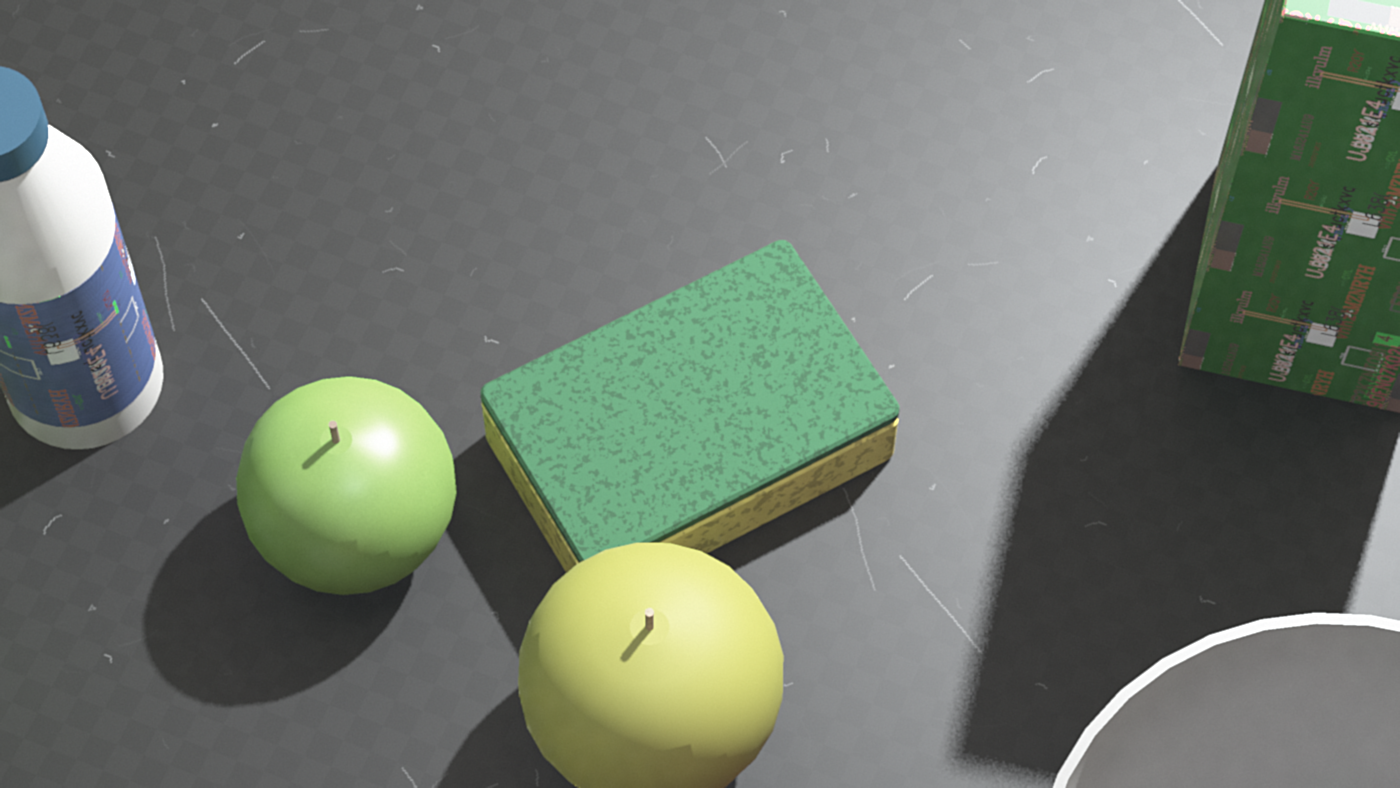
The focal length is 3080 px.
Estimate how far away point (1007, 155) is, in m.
1.019
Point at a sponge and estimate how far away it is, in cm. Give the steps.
Position in the image: (692, 414)
Edge pixels: (525, 503), (855, 340)
Size in the image = sqrt((855 - 525)**2 + (503 - 340)**2) = 368 px
Actual size ~ 11.3 cm
Depth = focal length * actual size / size in the image = 3080 * 11.3 / 368 = 94.6 cm
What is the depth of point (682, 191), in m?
1.012
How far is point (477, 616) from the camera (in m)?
0.941
